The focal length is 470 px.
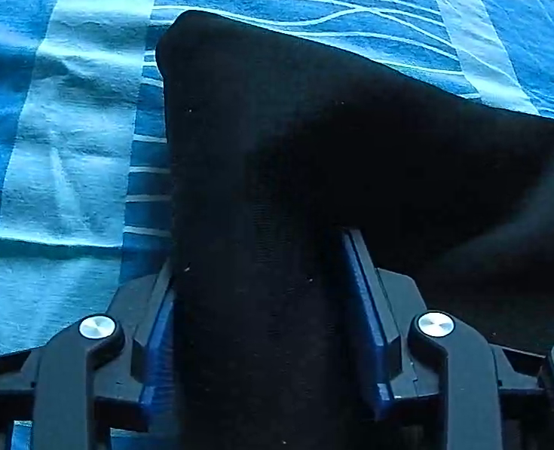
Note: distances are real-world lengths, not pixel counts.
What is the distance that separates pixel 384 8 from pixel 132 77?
0.123 metres

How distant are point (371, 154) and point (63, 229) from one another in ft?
0.303

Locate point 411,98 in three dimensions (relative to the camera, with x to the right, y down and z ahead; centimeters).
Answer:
(4.4, -3.9, 14.1)

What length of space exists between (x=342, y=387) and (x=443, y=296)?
0.057 meters

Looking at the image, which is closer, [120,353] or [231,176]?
[120,353]

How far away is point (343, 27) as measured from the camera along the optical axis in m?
0.183

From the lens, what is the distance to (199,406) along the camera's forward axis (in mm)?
98

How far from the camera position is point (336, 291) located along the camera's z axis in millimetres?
117

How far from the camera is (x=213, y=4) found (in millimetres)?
169

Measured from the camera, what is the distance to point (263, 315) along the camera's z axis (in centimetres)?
10.7

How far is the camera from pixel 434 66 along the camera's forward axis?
0.189 metres

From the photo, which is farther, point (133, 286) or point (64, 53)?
point (64, 53)

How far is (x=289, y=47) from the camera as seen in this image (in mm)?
130

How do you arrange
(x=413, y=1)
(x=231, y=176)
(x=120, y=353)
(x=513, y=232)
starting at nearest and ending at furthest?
(x=120, y=353) < (x=231, y=176) < (x=513, y=232) < (x=413, y=1)

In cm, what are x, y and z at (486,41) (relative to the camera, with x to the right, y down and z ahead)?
(11.0, -9.0, 20.9)

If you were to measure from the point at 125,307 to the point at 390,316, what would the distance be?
0.054 m

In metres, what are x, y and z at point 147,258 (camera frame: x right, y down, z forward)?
(-0.036, 0.010, 0.128)

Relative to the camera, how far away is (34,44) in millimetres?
141

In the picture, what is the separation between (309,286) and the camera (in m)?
0.115

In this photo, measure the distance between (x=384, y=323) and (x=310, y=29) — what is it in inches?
5.22

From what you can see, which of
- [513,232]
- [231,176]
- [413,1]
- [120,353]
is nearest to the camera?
[120,353]
